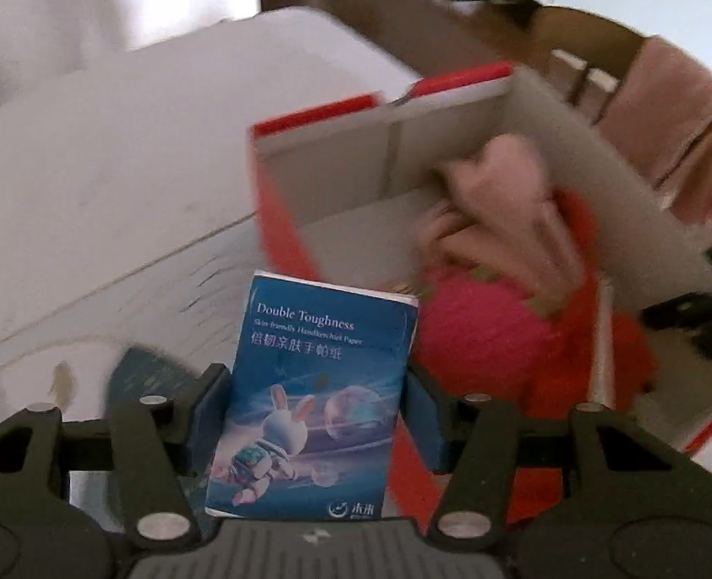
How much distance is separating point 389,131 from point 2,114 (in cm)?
41.8

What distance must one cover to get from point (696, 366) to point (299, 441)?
0.915ft

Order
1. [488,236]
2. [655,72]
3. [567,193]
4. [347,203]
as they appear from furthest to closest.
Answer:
[655,72], [347,203], [567,193], [488,236]

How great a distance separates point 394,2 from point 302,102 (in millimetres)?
1967

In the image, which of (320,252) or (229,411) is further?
(320,252)

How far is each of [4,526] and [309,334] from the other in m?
0.091

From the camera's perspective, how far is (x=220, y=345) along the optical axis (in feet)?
1.078

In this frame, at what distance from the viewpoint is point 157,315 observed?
1.098 feet

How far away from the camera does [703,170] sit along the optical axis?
527mm

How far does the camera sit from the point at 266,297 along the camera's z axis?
0.439ft

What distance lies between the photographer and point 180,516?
0.061m

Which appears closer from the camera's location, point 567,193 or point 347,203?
point 567,193

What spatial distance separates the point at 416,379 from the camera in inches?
4.87

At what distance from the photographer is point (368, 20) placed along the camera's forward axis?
195.4 centimetres

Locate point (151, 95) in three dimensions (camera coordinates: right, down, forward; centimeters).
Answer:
(-20.3, -19.2, 45.4)

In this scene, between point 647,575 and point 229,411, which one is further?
point 229,411

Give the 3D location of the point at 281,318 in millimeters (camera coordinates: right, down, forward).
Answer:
(-19, 8, 133)

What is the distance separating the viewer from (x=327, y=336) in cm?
13.2

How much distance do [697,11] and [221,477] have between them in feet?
6.277

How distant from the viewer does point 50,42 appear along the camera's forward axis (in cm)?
95.1

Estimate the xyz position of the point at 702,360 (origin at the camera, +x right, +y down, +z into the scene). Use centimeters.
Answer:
(22.2, 4.9, 26.9)

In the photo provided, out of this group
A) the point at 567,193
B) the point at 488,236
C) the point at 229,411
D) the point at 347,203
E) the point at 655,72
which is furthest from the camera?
the point at 655,72

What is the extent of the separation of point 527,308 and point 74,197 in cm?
36.0
